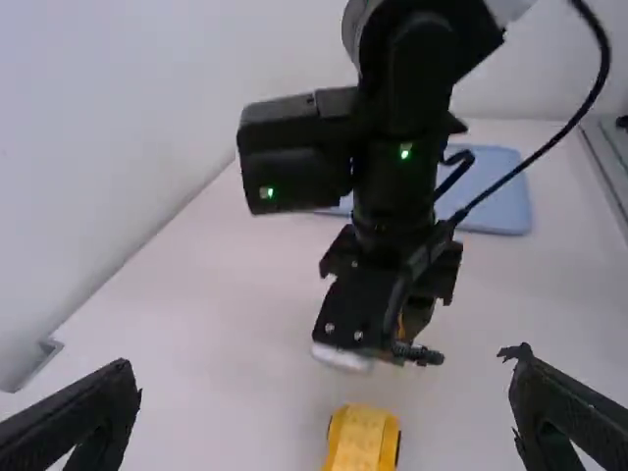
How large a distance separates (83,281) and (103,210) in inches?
3.99

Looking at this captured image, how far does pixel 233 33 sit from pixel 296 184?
0.703 metres

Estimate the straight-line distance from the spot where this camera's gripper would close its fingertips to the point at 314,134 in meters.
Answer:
0.152

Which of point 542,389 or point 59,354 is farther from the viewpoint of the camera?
point 59,354

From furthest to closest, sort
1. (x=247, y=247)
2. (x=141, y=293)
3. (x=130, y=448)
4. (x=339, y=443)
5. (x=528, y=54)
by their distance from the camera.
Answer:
(x=528, y=54), (x=247, y=247), (x=141, y=293), (x=130, y=448), (x=339, y=443)

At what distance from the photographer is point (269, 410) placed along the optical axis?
361 millimetres

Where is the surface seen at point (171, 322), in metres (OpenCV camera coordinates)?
(-0.183, 0.100, 0.461)

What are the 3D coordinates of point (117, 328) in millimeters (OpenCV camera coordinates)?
(-248, 108, 460)

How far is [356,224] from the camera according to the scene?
0.884ft

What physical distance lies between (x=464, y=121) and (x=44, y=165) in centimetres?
77.9

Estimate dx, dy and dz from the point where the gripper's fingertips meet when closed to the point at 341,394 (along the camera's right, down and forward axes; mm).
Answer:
(18, 116, 274)

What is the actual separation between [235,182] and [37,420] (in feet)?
2.273

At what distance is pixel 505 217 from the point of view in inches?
21.96

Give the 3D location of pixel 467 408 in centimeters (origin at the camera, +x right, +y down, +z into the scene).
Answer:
(13.3, 15.5, 34.9)

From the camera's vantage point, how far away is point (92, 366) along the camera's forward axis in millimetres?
419

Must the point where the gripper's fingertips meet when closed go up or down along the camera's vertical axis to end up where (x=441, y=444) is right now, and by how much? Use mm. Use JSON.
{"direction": "down", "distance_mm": 141}

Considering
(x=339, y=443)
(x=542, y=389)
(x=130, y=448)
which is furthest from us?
(x=130, y=448)

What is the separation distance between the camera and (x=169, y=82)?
632 mm

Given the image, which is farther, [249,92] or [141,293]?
[249,92]

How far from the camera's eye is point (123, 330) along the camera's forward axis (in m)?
0.458

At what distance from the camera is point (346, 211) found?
61.2 centimetres

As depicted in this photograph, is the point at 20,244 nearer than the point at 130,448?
No

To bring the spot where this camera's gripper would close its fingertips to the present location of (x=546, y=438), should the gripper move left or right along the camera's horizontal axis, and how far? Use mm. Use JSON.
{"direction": "right", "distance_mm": 48}

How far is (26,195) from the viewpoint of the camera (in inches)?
17.25

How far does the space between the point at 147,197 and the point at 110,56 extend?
207mm

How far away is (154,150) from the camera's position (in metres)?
0.617

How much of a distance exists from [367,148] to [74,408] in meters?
0.189
